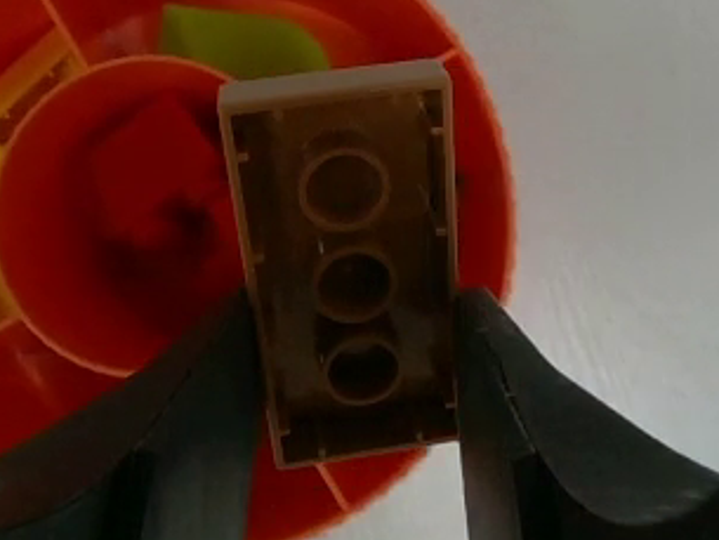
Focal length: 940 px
The physical width of the brown lego comes out to 3.1 centimeters.
